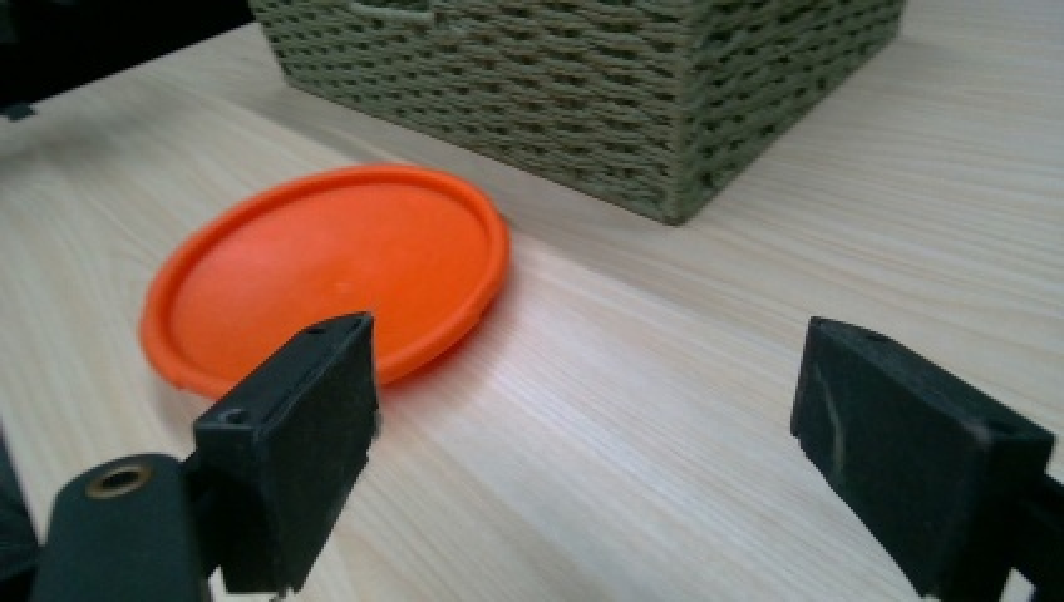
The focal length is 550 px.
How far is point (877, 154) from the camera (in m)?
0.26
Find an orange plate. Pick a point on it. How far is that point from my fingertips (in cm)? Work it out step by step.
Where the fingertips would meet: pixel (574, 343), depth ≈ 11.2 cm
Orange plate: pixel (377, 239), depth ≈ 25.7 cm
Forward = object depth - fingertip depth = 25.7 - 11.2 = 14.5 cm
Right of the fingertips ≈ -8.1 cm
Down from the fingertips ≈ -3.8 cm
Distance = √(forward² + right² + down²) = √(14.5² + (-8.1)² + (-3.8)²) = 17.0 cm
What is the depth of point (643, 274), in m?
0.22
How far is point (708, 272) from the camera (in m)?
0.22
